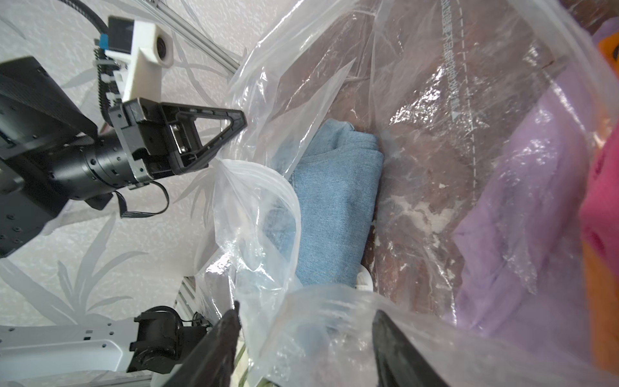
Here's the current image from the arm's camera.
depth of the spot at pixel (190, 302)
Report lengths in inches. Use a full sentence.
Along the camera's viewing axis, the spot at pixel (190, 302) is 24.7 inches out.
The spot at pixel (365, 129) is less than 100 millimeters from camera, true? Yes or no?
no
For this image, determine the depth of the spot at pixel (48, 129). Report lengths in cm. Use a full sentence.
Along the camera's viewing axis, the spot at pixel (48, 129) is 19.4 centimeters out.
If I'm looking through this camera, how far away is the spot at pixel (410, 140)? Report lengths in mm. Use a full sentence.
Looking through the camera, the spot at pixel (410, 140) is about 281 millimeters away.
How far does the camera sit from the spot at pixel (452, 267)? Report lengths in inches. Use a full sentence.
The spot at pixel (452, 267) has a depth from the camera of 8.1 inches.
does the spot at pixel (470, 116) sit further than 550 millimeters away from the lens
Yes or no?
no
